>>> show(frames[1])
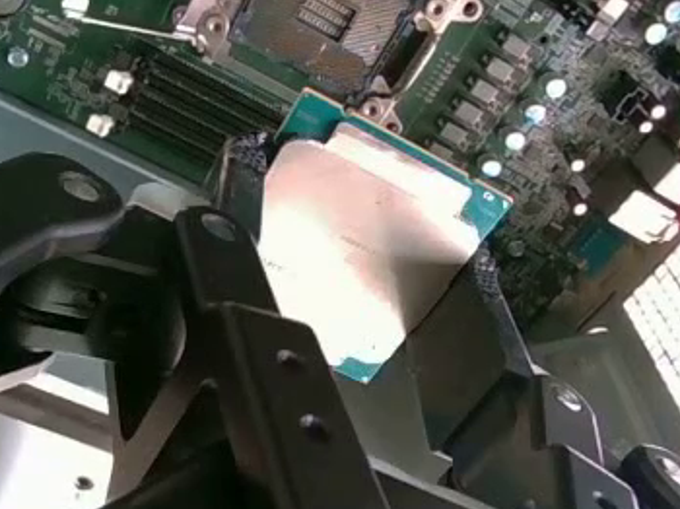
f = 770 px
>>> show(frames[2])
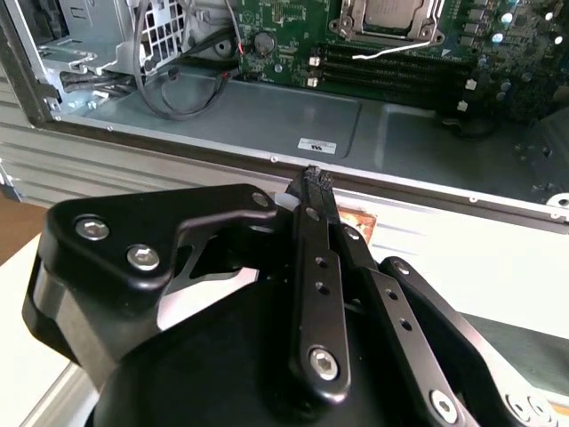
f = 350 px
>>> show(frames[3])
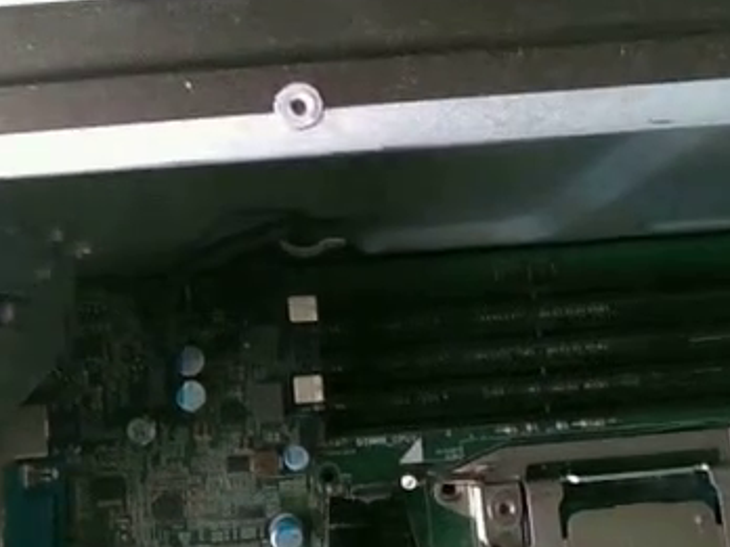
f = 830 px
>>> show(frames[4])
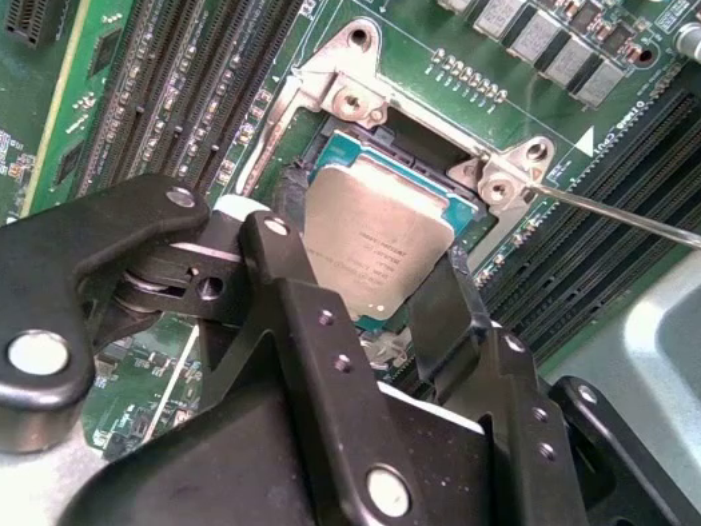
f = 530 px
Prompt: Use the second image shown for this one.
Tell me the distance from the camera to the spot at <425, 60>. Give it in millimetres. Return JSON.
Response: {"answer_mm": 316}

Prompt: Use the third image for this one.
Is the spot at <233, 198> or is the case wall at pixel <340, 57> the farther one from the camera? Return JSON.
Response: {"answer": "spot at <233, 198>"}

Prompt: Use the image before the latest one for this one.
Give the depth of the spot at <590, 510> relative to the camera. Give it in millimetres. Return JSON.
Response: {"answer_mm": 221}

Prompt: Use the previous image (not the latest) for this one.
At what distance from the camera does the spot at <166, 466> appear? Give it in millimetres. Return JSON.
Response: {"answer_mm": 225}

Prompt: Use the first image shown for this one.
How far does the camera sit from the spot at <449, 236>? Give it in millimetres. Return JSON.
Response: {"answer_mm": 150}

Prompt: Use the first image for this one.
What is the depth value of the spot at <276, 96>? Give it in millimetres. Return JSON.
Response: {"answer_mm": 313}

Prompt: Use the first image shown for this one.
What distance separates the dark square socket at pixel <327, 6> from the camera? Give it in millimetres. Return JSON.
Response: {"answer_mm": 294}

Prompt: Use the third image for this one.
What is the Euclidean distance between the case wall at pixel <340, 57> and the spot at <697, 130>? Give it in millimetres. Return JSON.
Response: {"answer_mm": 39}

